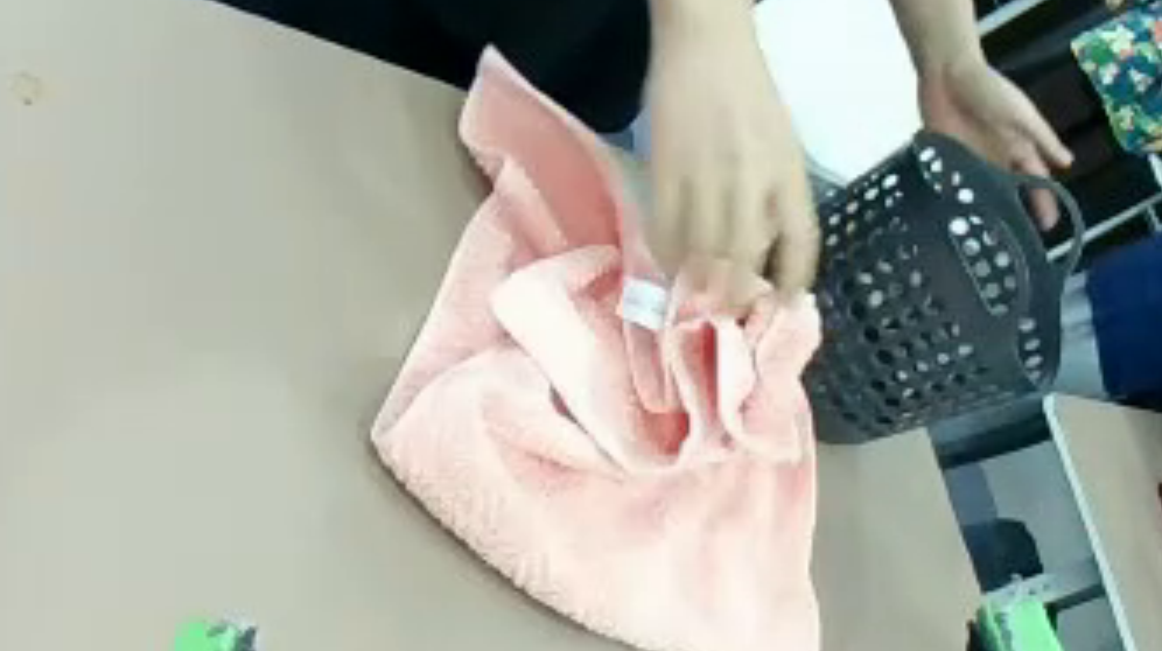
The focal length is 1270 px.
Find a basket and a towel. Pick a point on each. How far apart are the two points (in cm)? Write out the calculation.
Basket: pixel (939, 281), depth ~ 93.2 cm
Towel: pixel (628, 463), depth ~ 76.9 cm
Difference across the image ~ 26.0 cm
Depth difference = 93.2 - 76.9 = 16.3 cm
Distance = sqrt(difference across the image**2 + depth difference**2) = sqrt(26.0**2 + 16.3**2) = 30.7 cm
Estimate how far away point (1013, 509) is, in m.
2.675
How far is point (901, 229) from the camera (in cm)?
95.4
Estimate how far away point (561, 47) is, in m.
0.926
